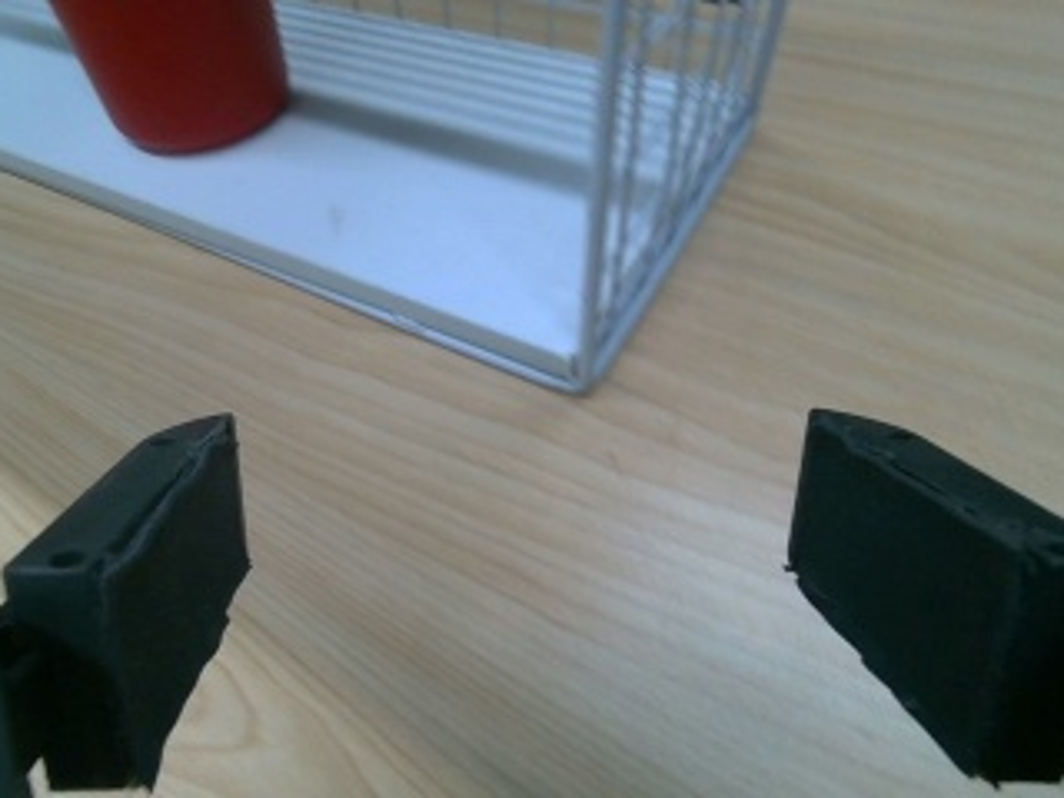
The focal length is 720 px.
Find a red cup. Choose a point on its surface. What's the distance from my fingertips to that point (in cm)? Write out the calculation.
Where the fingertips would meet: pixel (510, 454), depth ~ 11.2 cm
Red cup: pixel (177, 68), depth ~ 25.1 cm
Ahead = object depth - fingertip depth = 25.1 - 11.2 = 13.9 cm
Right of the fingertips ~ -10.5 cm
Down from the fingertips ~ -12.5 cm
Distance = sqrt(ahead**2 + right**2 + down**2) = sqrt(13.9**2 + (-10.5)**2 + (-12.5)**2) = 21.4 cm
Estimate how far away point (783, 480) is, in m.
0.185
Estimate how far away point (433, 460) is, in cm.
19.7
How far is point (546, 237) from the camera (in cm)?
22.9
